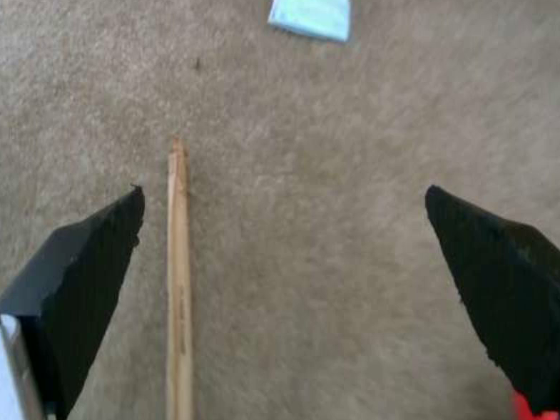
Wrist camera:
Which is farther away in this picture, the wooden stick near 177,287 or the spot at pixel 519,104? The spot at pixel 519,104.
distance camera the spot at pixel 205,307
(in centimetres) 26.8 centimetres.
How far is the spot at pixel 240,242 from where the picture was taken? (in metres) 0.296 metres.
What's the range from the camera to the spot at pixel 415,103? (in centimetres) 39.0 centimetres.
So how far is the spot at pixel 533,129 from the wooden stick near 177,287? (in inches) 15.1 inches.
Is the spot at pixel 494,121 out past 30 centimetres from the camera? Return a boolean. True
